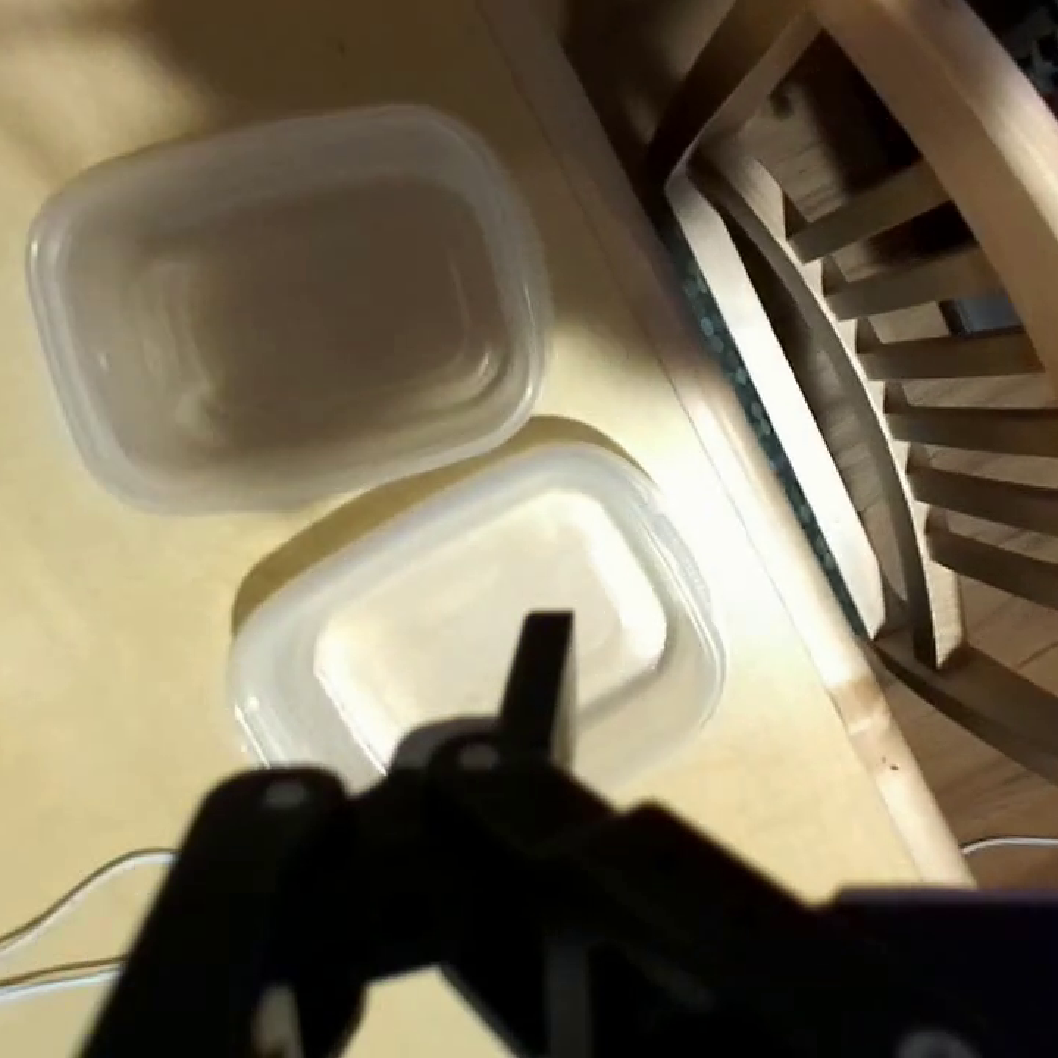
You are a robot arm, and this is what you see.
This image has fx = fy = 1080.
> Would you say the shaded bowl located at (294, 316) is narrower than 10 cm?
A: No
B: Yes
A: No
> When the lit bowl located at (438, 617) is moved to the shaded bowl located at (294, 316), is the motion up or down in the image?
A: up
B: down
A: up
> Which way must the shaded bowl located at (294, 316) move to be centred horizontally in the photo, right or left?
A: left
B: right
B: right
